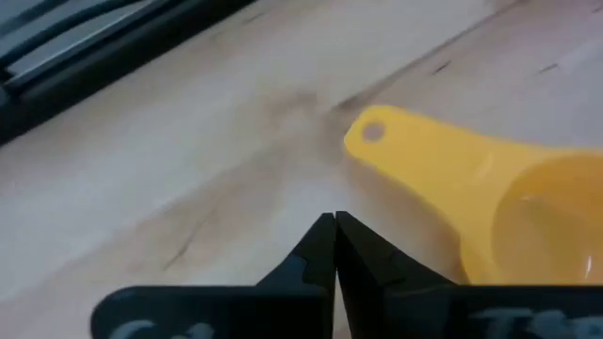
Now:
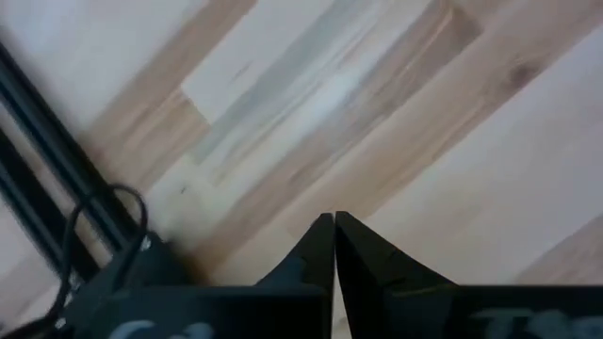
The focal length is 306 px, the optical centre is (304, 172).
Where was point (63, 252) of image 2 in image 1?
out of view
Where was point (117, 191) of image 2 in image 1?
out of view
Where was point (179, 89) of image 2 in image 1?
out of view
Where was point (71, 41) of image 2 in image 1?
out of view
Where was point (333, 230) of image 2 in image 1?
on the gripper
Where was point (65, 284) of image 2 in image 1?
out of view
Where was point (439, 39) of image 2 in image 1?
out of view
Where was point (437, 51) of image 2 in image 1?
out of view
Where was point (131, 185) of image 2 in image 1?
out of view
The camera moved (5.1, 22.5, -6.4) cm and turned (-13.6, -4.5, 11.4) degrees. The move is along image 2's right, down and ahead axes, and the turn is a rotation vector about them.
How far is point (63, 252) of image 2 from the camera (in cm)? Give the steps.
Match in image 1: out of view, so can't triangulate
Depth by eye ≈ 25.0 cm
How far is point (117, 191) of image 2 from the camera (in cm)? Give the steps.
Match in image 1: out of view, so can't triangulate
Depth by eye ≈ 26.2 cm
